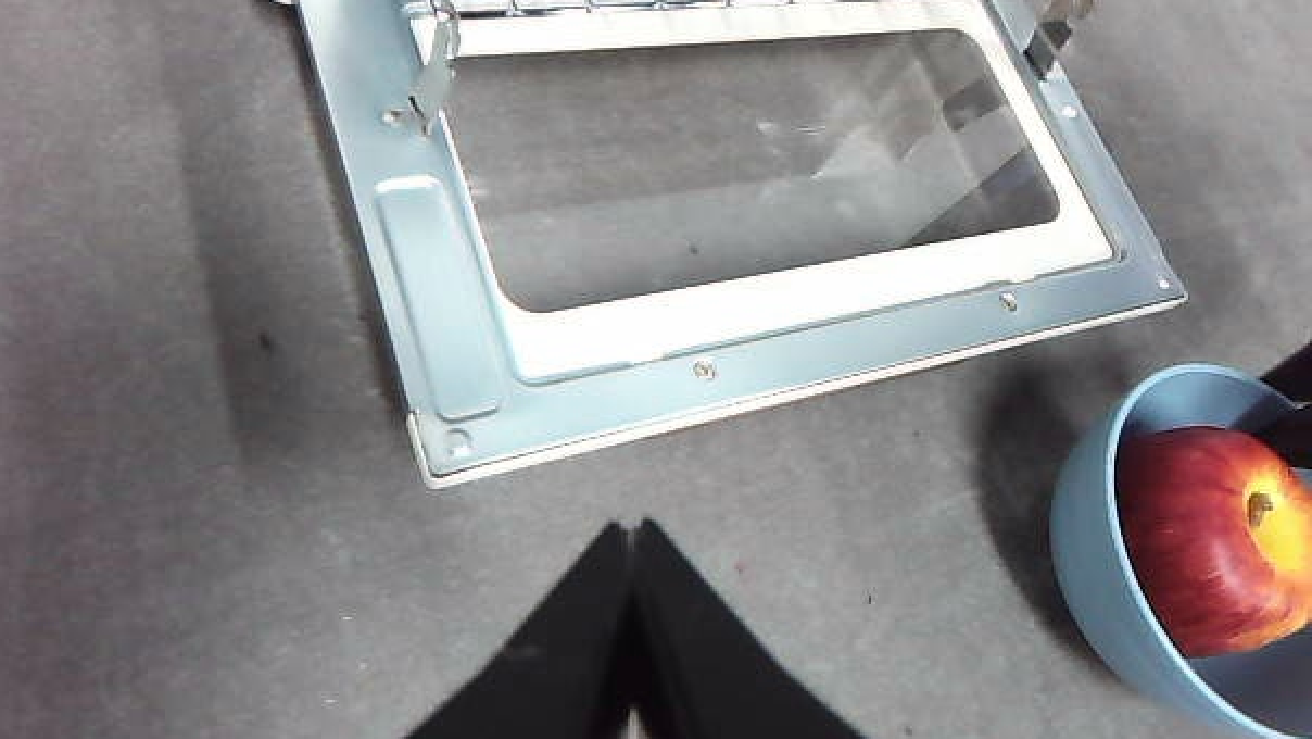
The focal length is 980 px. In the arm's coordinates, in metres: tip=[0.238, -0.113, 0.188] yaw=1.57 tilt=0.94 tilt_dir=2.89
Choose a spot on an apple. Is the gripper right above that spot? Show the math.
Apple: at (1213, 505)
Spot straight below the gripper: (437, 737)
Error right in the image ≈ 0.222 m
Error up in the image ≈ 0.066 m
Image right, in the arm's axes = (cos(yaw), sin(yaw)) = (cos(1.57), sin(1.57)) = (0.001, 1.000)
Image up, in the arm's axes = (-sin(yaw), cos(yaw)) = (-1.000, 0.001)
Move = error right × image right + error up × image up = 0.222 × (0.001, 1.000) + 0.066 × (-1.000, 0.001) = (-0.066, 0.222) m
New position = tip + move = (0.238, -0.113) + (-0.066, 0.222) = (0.172, 0.109) m
Distance to move = √((-0.066)² + 0.222²) = 0.232 m
Lined up (within 0.02 m)? 0.232 ≥ 0.02, so no
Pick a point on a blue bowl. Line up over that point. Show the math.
Blue bowl: at (1256, 694)
Spot straight below the gripper: (437, 737)
Error right in the image ≈ 0.256 m
Error up in the image ≈ 0.018 m
Image right, in the arm's axes = (cos(yaw), sin(yaw)) = (cos(1.57), sin(1.57)) = (0.001, 1.000)
Image up, in the arm's axes = (-sin(yaw), cos(yaw)) = (-1.000, 0.001)
Move = error right × image right + error up × image up = 0.256 × (0.001, 1.000) + 0.018 × (-1.000, 0.001) = (-0.018, 0.256) m
New position = tip + move = (0.238, -0.113) + (-0.018, 0.256) = (0.220, 0.143) m
Distance to move = √((-0.018)² + 0.256²) = 0.257 m
Lined up before moving (within 0.02 m)? 0.257 ≥ 0.02, so no
